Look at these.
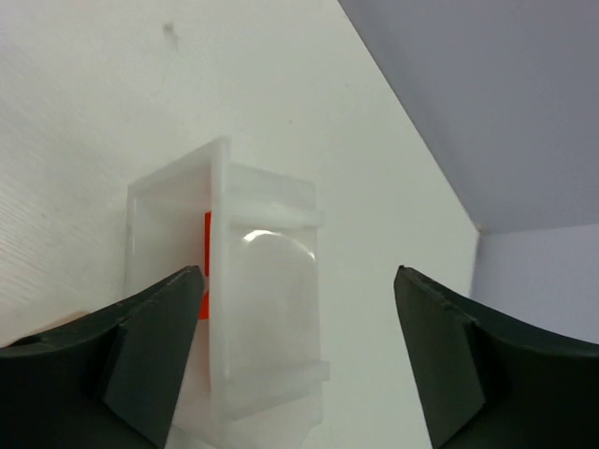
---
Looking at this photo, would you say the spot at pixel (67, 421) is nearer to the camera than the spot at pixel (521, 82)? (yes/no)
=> yes
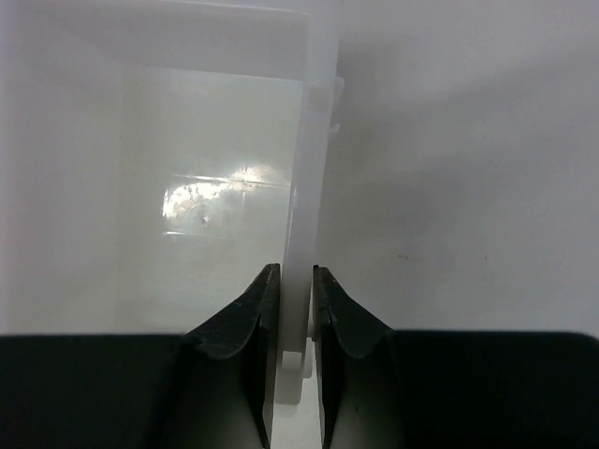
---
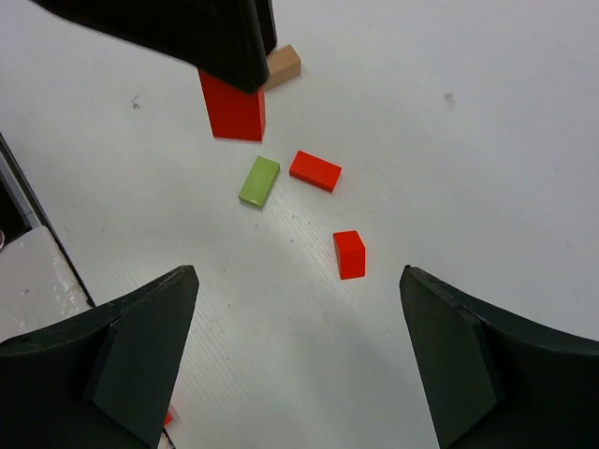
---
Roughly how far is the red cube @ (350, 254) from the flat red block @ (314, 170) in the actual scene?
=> roughly 9.5 cm
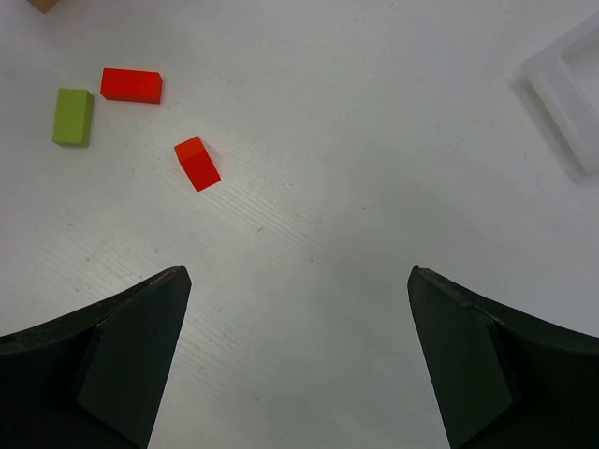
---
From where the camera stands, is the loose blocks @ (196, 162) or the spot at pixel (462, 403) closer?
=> the spot at pixel (462, 403)
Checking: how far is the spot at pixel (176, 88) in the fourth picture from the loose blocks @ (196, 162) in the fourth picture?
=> roughly 8.2 cm
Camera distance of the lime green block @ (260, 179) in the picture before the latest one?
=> roughly 37.7 cm
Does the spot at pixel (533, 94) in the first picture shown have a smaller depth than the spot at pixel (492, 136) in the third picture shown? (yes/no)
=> no
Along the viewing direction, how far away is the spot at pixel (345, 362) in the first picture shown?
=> roughly 40.4 cm
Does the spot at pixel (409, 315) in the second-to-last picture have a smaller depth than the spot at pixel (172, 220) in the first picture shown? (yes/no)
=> yes
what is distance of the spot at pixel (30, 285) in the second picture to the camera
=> roughly 21.7 cm
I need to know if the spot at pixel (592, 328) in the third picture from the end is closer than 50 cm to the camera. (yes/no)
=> yes
